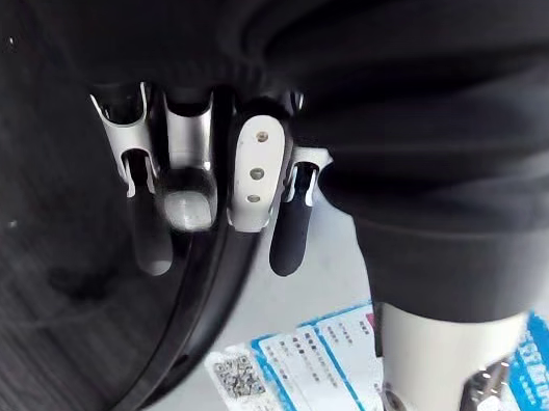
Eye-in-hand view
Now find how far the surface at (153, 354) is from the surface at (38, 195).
roughly 0.139 metres
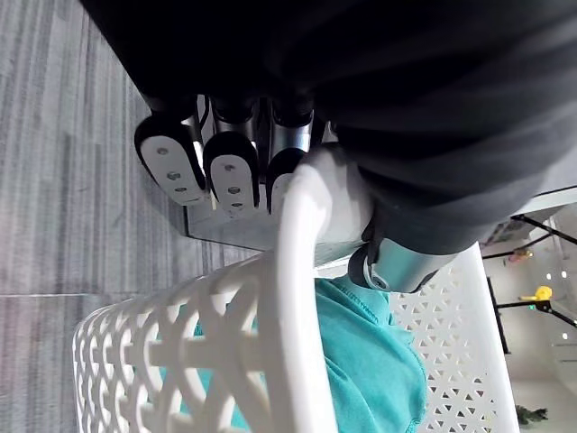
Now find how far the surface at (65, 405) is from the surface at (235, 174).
roughly 0.677 metres
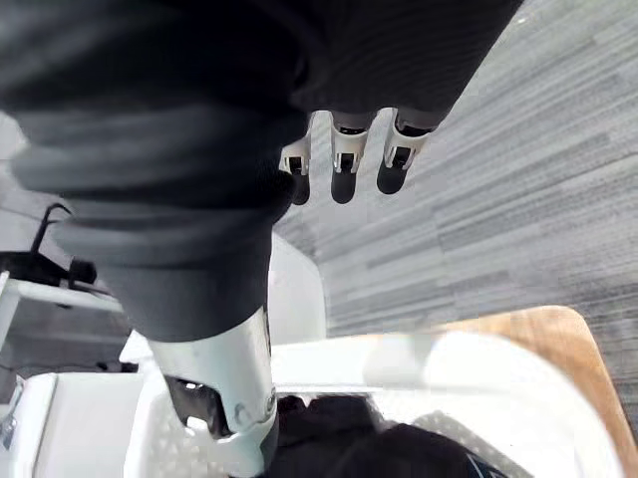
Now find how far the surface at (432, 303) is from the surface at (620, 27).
roughly 0.673 metres
